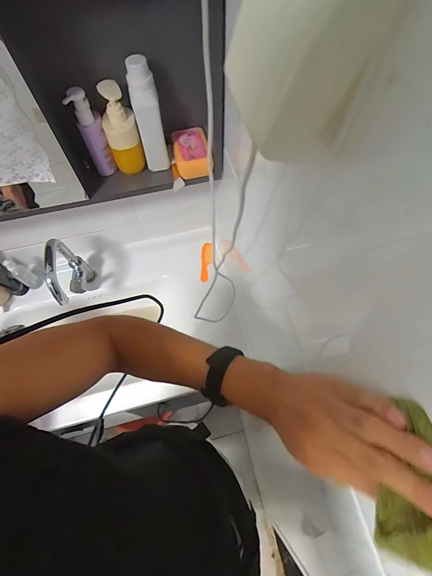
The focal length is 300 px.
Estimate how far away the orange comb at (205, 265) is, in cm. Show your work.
Edge pixels: (206, 242), (205, 282)
Physical span ≈ 12.4 cm
Span in the image = √((206 - 205)² + (282 - 242)²) = 40 px
Depth = focal length × physical span / span in the image = 300 × 12.4 / 40 = 93.0 cm
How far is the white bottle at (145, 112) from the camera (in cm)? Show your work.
Edge pixels: (135, 54), (158, 171)
Physical span ≈ 21.5 cm
Span in the image = √((158 - 135)² + (171 - 54)²) = 119 px
Depth = focal length × physical span / span in the image = 300 × 21.5 / 119 = 54.2 cm
